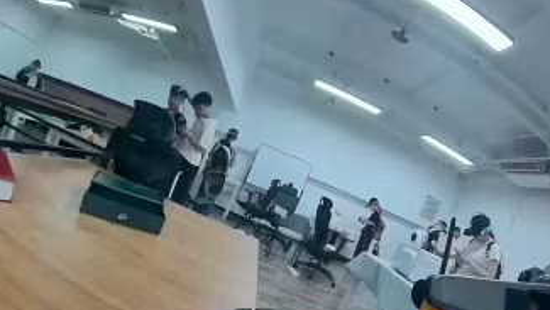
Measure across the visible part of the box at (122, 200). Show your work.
Physical size: about 24.8 cm
Endpoints: (87, 190), (163, 213)
Size in the image = sqrt((163 - 87)^2 + (213 - 190)^2) = 79 px
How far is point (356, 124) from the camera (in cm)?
501.9
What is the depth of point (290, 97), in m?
5.038
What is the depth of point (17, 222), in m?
0.405
